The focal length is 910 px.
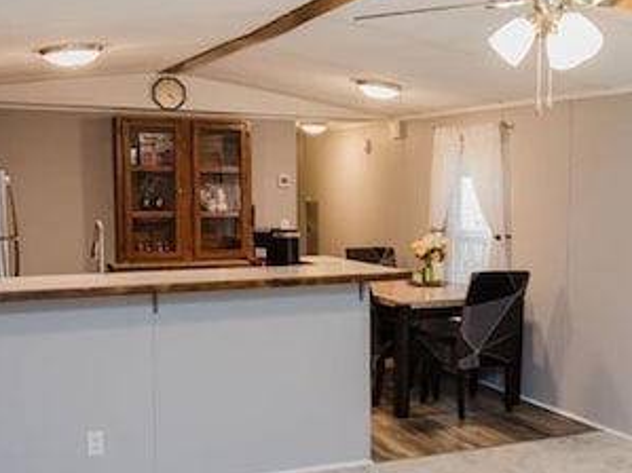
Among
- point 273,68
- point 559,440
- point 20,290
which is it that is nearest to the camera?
point 20,290

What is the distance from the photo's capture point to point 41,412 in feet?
14.0

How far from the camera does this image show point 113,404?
4.39 meters

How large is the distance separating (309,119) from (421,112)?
1003 millimetres

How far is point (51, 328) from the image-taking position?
4.28m

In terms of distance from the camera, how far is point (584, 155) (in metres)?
5.53

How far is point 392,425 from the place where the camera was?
559 cm

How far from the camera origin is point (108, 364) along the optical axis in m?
4.38

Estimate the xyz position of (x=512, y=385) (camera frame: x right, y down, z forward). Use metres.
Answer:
(1.29, 0.98, 5.86)

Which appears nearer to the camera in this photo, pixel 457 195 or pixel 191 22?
pixel 191 22

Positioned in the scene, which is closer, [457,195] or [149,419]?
[149,419]

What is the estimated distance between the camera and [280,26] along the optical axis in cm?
466

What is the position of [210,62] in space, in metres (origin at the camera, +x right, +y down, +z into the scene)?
(-0.69, -1.15, 6.27)

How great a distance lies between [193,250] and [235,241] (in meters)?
0.36

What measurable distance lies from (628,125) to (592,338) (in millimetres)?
1328

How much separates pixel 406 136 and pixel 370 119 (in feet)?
1.38

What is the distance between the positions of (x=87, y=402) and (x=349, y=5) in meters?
2.18

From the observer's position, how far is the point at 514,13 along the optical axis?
3901 millimetres

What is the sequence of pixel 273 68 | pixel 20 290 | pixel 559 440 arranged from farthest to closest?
1. pixel 273 68
2. pixel 559 440
3. pixel 20 290

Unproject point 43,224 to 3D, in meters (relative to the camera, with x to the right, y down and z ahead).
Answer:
(-2.03, -0.08, 7.18)

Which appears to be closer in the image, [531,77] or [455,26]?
[455,26]

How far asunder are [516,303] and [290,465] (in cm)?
190

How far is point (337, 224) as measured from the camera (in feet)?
30.8
